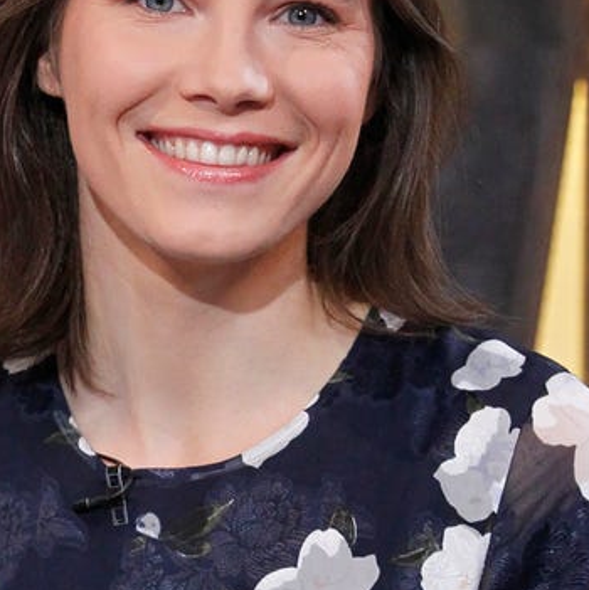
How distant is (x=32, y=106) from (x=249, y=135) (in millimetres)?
363

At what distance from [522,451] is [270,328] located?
0.88 ft

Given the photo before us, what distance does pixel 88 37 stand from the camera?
178 centimetres

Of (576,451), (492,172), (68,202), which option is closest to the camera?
(576,451)

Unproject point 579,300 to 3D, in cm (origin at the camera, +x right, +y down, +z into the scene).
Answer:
(70, 1, 514)

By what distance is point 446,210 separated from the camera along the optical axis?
4.97 metres

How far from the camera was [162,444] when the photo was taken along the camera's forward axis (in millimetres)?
1871

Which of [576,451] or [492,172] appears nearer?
[576,451]

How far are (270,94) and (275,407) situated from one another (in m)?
0.31

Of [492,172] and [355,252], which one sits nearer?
[355,252]

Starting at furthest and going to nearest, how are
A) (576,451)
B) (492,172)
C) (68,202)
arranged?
(492,172) > (68,202) > (576,451)

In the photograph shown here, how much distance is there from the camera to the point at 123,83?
1743 mm

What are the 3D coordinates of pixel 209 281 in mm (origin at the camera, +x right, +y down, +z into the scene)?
(-75, -12, 1833)

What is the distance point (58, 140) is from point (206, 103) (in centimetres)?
33

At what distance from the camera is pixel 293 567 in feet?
5.88

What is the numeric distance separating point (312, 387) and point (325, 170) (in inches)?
8.4

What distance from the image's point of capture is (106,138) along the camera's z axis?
1.77 meters

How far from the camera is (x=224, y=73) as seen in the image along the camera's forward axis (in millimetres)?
1697

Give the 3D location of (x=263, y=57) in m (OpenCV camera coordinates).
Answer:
(-0.03, -0.20, 1.72)

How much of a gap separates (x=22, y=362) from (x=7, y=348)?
0.8 inches

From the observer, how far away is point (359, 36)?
1.78 metres

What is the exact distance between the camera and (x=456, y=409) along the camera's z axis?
70.4 inches
